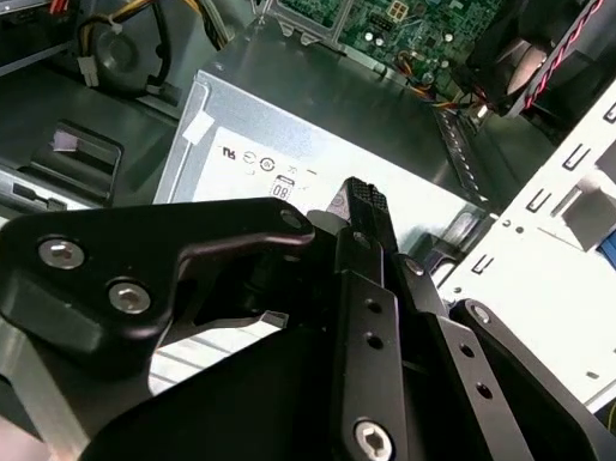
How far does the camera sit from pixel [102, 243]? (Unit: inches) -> It's roughly 3.2 in from the lens.
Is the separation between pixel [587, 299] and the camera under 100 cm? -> Yep
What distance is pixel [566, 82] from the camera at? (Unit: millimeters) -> About 182 mm from the camera.
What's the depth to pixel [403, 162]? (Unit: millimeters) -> Somewhere near 212 mm.
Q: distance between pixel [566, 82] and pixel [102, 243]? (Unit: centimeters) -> Straight line: 18.1 cm.
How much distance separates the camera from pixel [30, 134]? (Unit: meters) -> Depth: 0.265 m.
